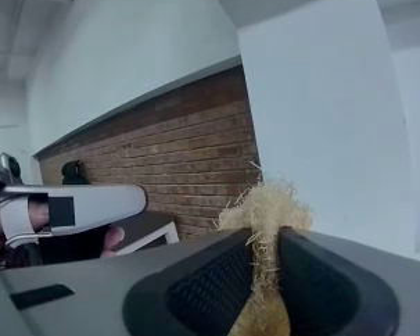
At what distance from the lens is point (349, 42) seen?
36.5 cm

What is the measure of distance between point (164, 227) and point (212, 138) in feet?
1.916

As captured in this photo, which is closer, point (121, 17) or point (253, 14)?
point (253, 14)

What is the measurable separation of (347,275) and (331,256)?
1.4 cm

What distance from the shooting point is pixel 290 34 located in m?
0.455

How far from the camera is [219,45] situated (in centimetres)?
67.0

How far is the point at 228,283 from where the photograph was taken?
0.307 ft

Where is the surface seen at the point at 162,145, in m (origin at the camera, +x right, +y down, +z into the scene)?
(-0.268, -0.124, 1.213)

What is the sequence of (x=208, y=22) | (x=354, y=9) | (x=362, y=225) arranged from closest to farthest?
(x=354, y=9) < (x=362, y=225) < (x=208, y=22)

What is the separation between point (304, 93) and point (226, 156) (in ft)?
1.667

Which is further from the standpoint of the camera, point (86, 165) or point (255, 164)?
point (86, 165)

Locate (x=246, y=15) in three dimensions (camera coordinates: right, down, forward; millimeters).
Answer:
(85, -439, 506)

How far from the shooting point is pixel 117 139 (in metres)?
1.569

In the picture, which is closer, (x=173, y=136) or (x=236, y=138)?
(x=236, y=138)

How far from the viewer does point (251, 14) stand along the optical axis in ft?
1.625

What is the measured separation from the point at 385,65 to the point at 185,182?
3.367 feet

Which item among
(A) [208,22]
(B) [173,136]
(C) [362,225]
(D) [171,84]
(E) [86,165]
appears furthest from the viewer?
(E) [86,165]

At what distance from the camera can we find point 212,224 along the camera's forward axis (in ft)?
3.601

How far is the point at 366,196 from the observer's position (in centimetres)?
43.4

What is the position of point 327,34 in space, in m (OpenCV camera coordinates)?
(0.281, -0.330, 0.393)

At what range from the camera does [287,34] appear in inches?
18.12

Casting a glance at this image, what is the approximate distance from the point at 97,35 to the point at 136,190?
1.611 m

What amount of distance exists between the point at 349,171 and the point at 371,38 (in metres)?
0.339
